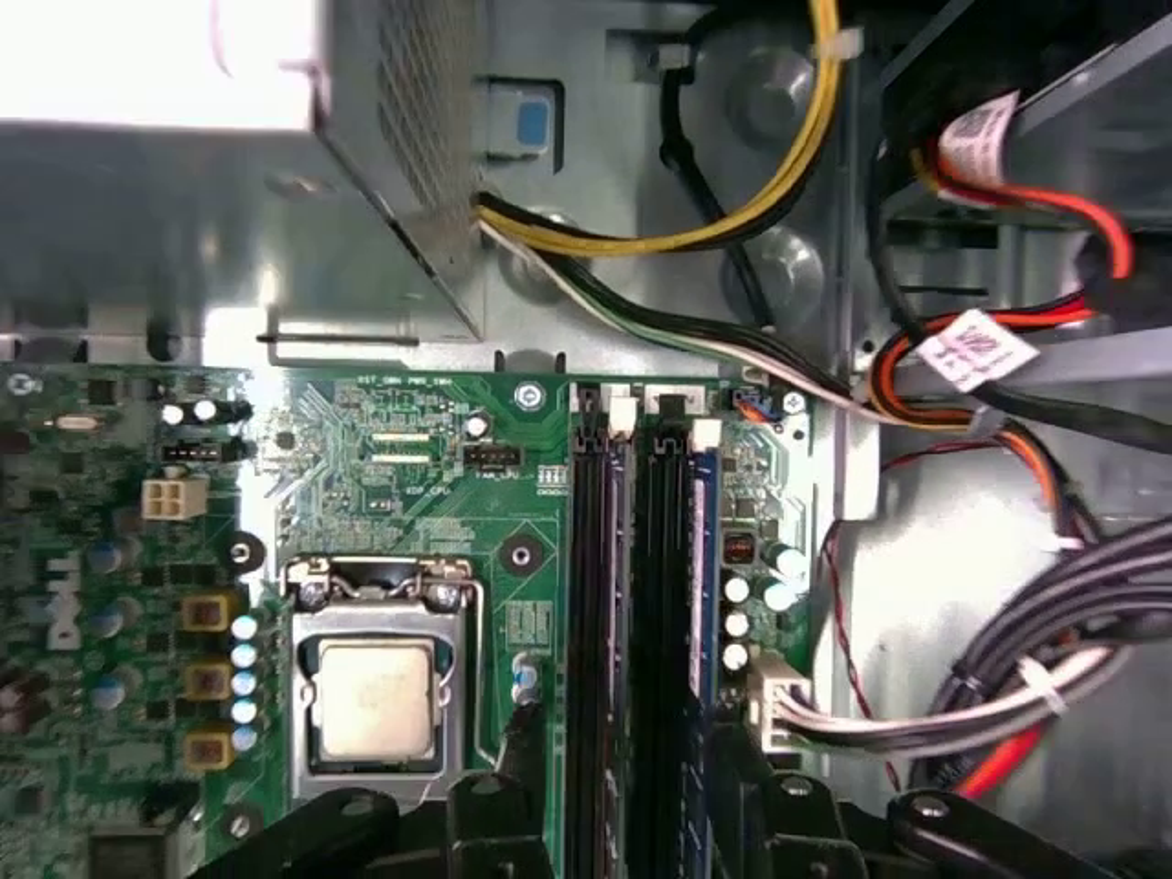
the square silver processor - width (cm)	3
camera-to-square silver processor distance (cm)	19
